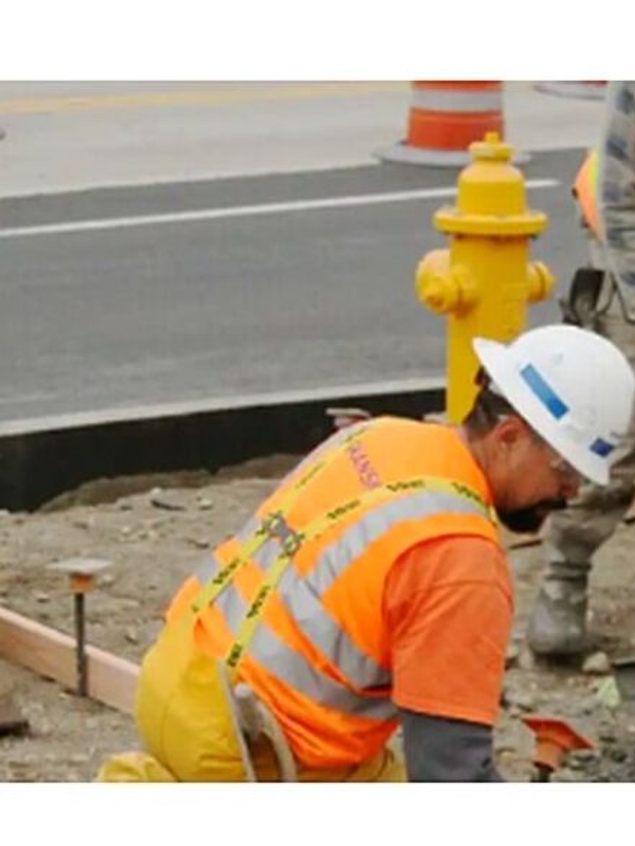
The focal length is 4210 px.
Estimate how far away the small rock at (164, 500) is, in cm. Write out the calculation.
Edges: (148, 494), (185, 507)
Actual span ≈ 12.3 cm
Span in the image = √((185 - 148)² + (507 - 494)²) = 39 px
Depth = focal length · actual span / span in the image = 4210 · 12.3 / 39 = 1327.8 cm
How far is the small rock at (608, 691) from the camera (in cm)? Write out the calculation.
Edges: (609, 674), (609, 709)
Actual span ≈ 9.2 cm
Span in the image = 709 - 674 = 35 px
Depth = focal length · actual span / span in the image = 4210 · 9.2 / 35 = 1106.6 cm
